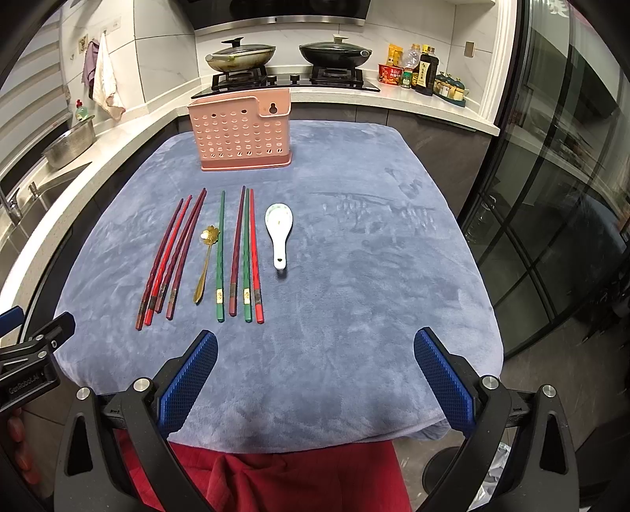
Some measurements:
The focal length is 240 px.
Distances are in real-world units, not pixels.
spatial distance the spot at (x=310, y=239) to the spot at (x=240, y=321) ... 14 cm.
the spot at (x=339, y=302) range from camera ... 27 cm.
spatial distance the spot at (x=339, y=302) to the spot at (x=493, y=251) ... 109 cm.
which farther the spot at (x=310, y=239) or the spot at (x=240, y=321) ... The spot at (x=310, y=239).
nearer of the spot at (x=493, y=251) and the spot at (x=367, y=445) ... The spot at (x=367, y=445).
